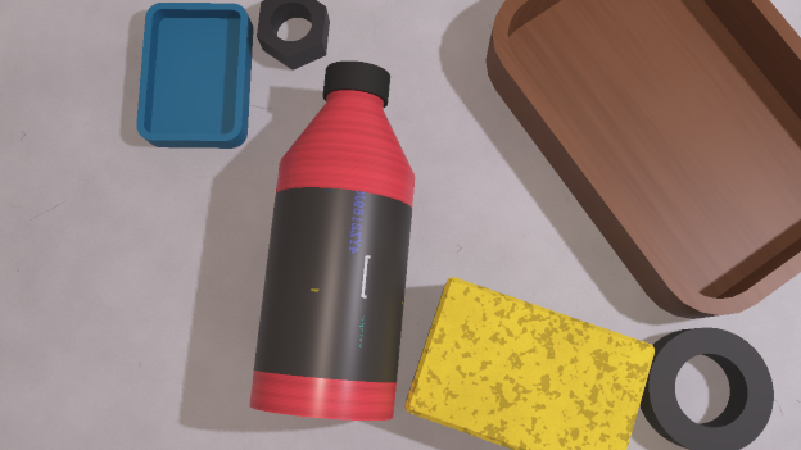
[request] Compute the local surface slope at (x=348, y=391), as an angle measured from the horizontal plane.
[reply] ~25 deg.
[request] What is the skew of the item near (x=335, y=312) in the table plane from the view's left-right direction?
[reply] ~85 deg.
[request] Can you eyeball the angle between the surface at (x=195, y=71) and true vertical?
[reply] ~90 deg.
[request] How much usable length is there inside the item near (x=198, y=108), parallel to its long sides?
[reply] ~0.064 metres.
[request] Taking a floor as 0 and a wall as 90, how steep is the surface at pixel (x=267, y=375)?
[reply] ~44 deg.
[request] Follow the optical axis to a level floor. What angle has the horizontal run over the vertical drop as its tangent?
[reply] ~10 deg.
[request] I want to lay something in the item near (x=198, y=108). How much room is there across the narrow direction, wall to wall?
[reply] ~0.044 metres.
